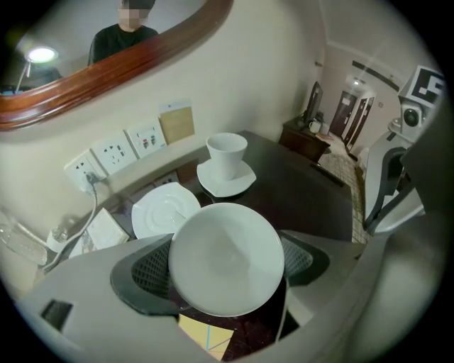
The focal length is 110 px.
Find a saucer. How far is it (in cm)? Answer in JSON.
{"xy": [153, 212], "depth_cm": 19.7}
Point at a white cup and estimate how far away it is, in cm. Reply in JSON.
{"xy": [225, 147], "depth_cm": 25.6}
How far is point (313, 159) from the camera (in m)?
0.874
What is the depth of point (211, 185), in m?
0.252
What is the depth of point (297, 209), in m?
0.222
